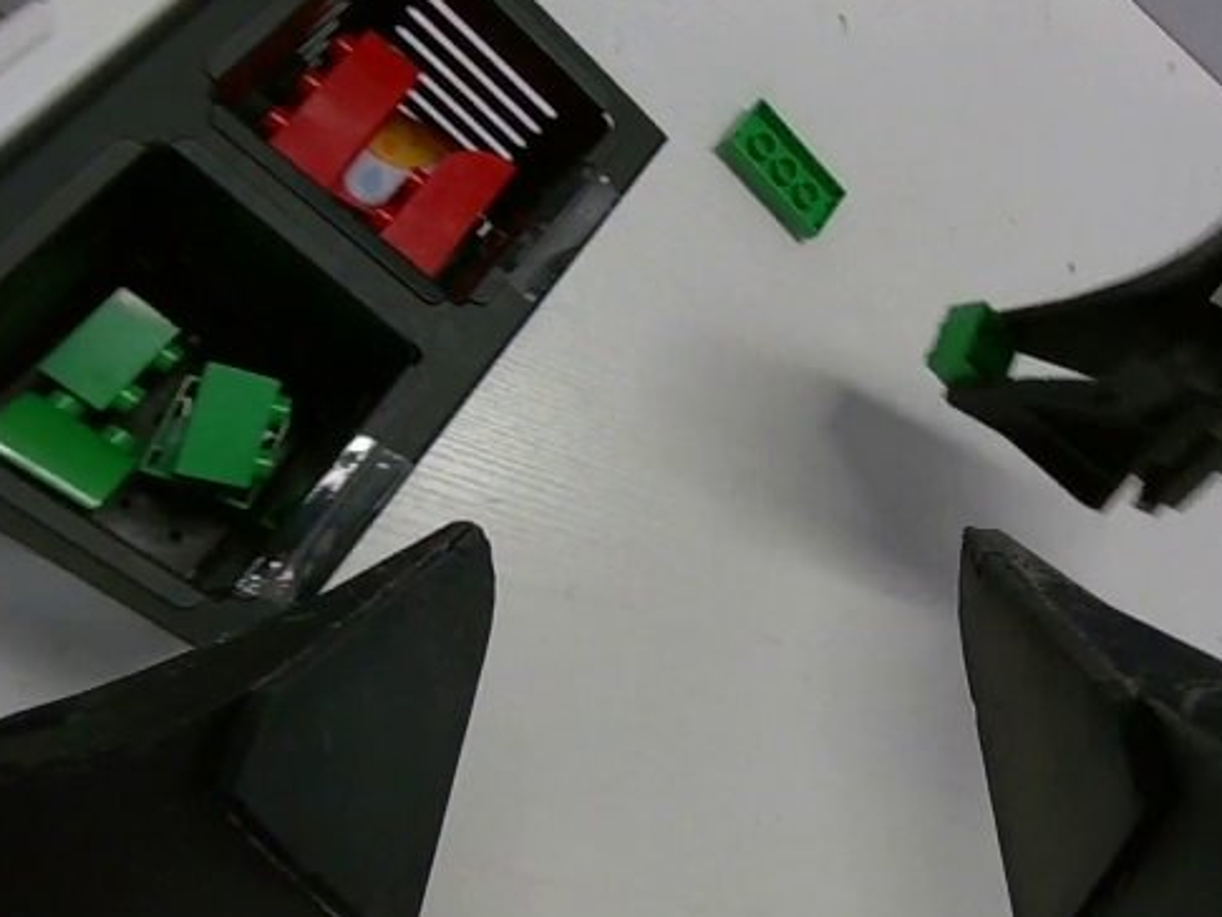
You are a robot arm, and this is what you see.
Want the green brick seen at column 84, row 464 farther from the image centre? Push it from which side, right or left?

right

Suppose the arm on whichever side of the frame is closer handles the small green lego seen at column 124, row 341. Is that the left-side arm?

yes

